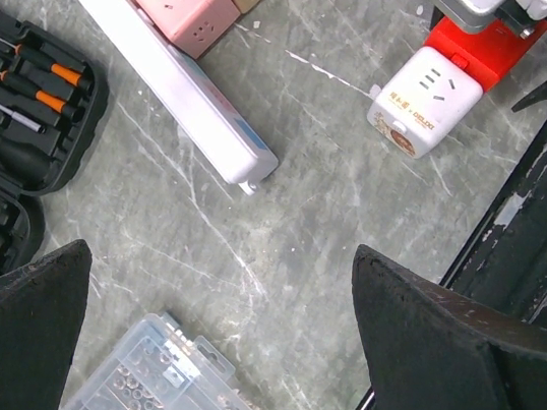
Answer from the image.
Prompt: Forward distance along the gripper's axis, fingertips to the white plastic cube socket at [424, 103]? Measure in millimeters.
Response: 175 mm

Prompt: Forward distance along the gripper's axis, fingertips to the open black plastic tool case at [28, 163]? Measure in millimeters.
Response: 219 mm

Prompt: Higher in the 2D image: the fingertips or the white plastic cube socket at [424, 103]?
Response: the white plastic cube socket at [424, 103]

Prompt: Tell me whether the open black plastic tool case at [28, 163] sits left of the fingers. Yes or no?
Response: yes

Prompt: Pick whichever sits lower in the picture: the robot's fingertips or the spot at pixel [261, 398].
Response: the spot at pixel [261, 398]

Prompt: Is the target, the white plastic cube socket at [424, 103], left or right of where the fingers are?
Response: right

